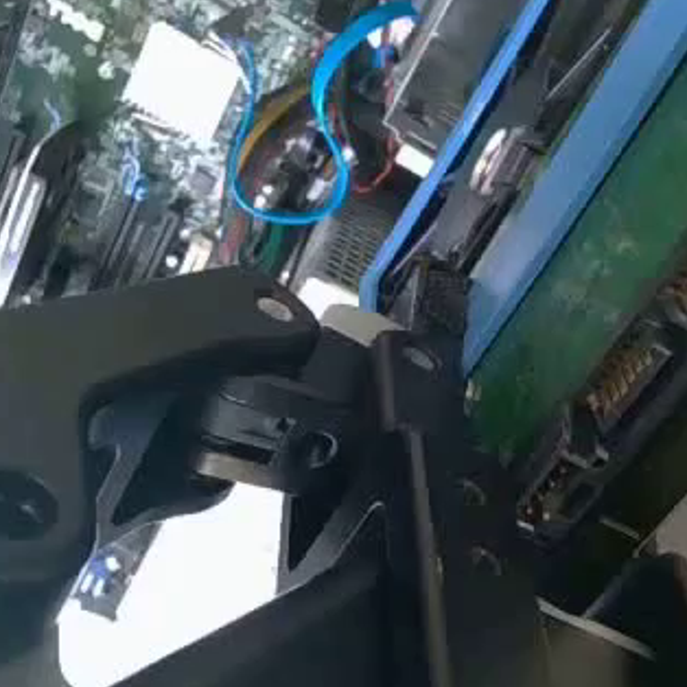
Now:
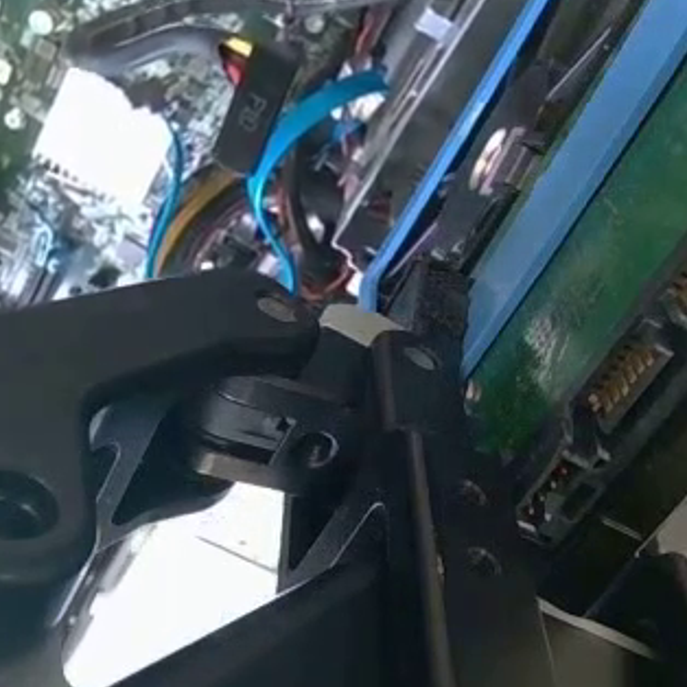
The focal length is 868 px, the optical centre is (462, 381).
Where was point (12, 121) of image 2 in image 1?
[104, 72]
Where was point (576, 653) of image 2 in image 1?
on the gripper
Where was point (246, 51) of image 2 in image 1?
out of view
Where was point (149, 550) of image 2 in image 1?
hidden
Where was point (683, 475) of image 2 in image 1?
on the gripper
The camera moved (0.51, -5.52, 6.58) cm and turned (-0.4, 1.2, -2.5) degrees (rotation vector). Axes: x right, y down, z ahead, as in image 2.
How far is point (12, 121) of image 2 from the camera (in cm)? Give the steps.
Match in image 1: (104, 72)
Lens distortion: small
Without the rotation = (104, 72) rotated by (0.4, -1.2, 2.5) degrees = (96, 46)
Parallax in x = 96 - 12 = 84 px
Pixels from centre = 96 - 462 = -366 px
Depth = (focal length * move right - pixels from centre * move ahead) / parallax = (868 * 0.51 - (-366) * 6.58) / 84 = (442.68 - (-2408.28)) / 84 = 2850.96 / 84 = 33.9 cm
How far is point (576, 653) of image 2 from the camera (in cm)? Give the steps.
Match in image 1: it moves with the camera, so can't triangulate
Depth by eye ~ 8.8 cm
